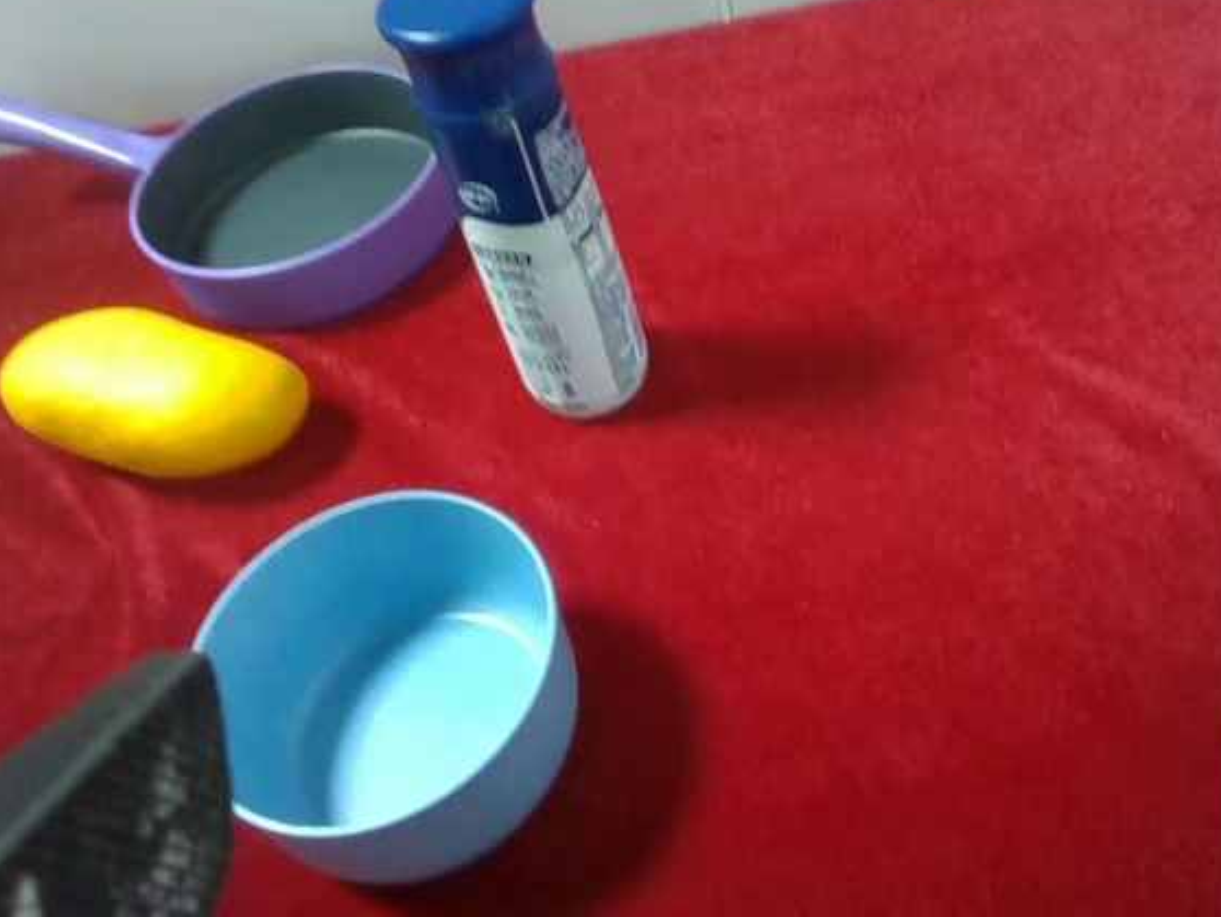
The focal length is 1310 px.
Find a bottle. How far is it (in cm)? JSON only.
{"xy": [458, 20], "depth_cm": 38.7}
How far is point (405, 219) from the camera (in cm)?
56.8
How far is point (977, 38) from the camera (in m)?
0.626
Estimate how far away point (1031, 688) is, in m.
0.404
